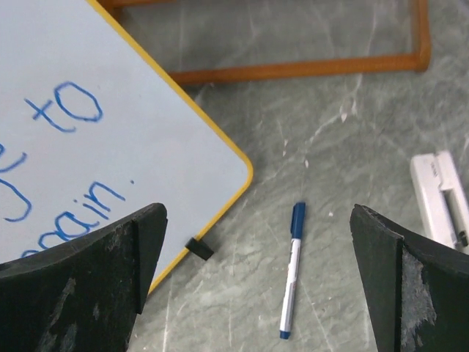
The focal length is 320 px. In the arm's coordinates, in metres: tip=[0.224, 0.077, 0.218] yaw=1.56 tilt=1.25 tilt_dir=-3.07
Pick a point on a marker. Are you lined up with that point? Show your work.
Marker: at (300, 207)
Where the gripper would land if it went straight down: (311, 262)
Gap right in the picture: about -0.009 m
Gap up in the picture: about 0.059 m
Picture right, in the arm's axes = (cos(yaw), sin(yaw)) = (cos(1.56), sin(1.56)) = (0.011, 1.000)
Picture up, in the arm's axes = (-sin(yaw), cos(yaw)) = (-1.000, 0.011)
Move = gap right * picture right + gap up * picture up = -0.009 * (0.011, 1.000) + 0.059 * (-1.000, 0.011) = (-0.059, -0.008) m
Goal = tip + move = (0.224, 0.077) + (-0.059, -0.008) = (0.165, 0.069) m
Length of the move = sqrt((-0.059)^2 + (-0.008)^2) = 0.060 m
Lined up (within 0.02 m)? 0.060 >= 0.02, so no
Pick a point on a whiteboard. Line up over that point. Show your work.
Whiteboard: at (86, 141)
Where the gripper would land if it went straight down: (311, 262)
Gap right in the picture: about -0.177 m
Gap up in the picture: about 0.092 m
Picture right, in the arm's axes = (cos(yaw), sin(yaw)) = (cos(1.56), sin(1.56)) = (0.011, 1.000)
Picture up, in the arm's axes = (-sin(yaw), cos(yaw)) = (-1.000, 0.011)
Move = gap right * picture right + gap up * picture up = -0.177 * (0.011, 1.000) + 0.092 * (-1.000, 0.011) = (-0.094, -0.176) m
Goal = tip + move = (0.224, 0.077) + (-0.094, -0.176) = (0.130, -0.099) m
Length of the move = sqrt((-0.094)^2 + (-0.176)^2) = 0.200 m
Lined up before the move (within 0.02 m)? 0.200 >= 0.02, so no
